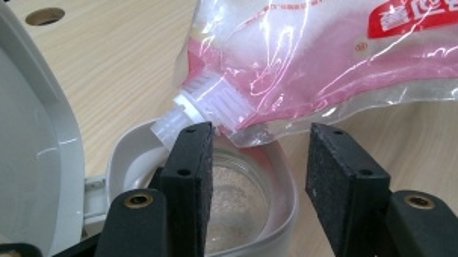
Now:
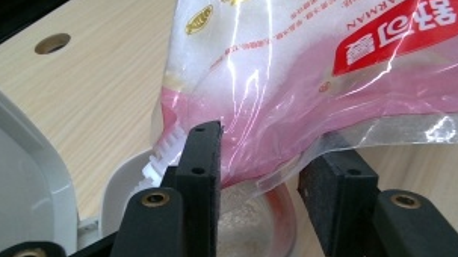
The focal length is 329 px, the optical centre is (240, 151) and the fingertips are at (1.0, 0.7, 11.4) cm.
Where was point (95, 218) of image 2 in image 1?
[103, 176]
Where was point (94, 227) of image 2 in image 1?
[101, 185]
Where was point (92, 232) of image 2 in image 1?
[99, 189]
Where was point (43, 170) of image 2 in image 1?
[54, 124]
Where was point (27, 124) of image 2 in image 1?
[47, 74]
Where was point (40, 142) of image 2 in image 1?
[56, 95]
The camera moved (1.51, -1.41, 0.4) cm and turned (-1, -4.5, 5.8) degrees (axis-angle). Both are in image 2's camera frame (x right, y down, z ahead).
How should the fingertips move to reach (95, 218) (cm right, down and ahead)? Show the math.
Same point in image 1: (103, 176)
Lens distortion: small
With the camera's turn undone = (103, 176) rotated by (1, 4.5, -5.8) degrees = (135, 182)
Shift in x = 135 - 95 = 40 px
Pixels from centre = 135 - 240 = -105 px
Depth = (focal length * move right - pixels from centre * move ahead) / shift = (329 * 1.51 - (-105) * 0.4) / 40 = (496.79 - (-42)) / 40 = 538.79 / 40 = 13.5 cm
Right of the camera = (x - centre x) * depth / focal length = (95 - 240) * 13.5 / 329 = -5.9 cm
Down from the camera = (y - centre y) * depth / focal length = (218 - 151) * 13.5 / 329 = 2.7 cm
From the fingertips = (right, down, depth) - fingertips = (-5.9, 2.7, 13.5) - (1.0, 0.7, 11.4) = (-6.9, 2.0, 2.1) cm
Would closing now pinch that exact spot? no
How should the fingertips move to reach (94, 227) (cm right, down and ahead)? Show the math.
Same point in image 1: (101, 185)
Lens distortion: small
With the camera's turn undone = (101, 185) rotated by (1, 4.5, -5.8) degrees = (134, 190)
Shift in x = 134 - 94 = 40 px
Pixels from centre = 134 - 240 = -106 px
Depth = (focal length * move right - pixels from centre * move ahead) / shift = (329 * 1.51 - (-106) * 0.4) / 40 = (496.79 - (-42.4)) / 40 = 539.19 / 40 = 13.5 cm
Right of the camera = (x - centre x) * depth / focal length = (94 - 240) * 13.5 / 329 = -6.0 cm
Down from the camera = (y - centre y) * depth / focal length = (227 - 151) * 13.5 / 329 = 3.1 cm
From the fingertips = (right, down, depth) - fingertips = (-6.0, 3.1, 13.5) - (1.0, 0.7, 11.4) = (-7.0, 2.4, 2.1) cm
Would closing now pinch that exact spot? no
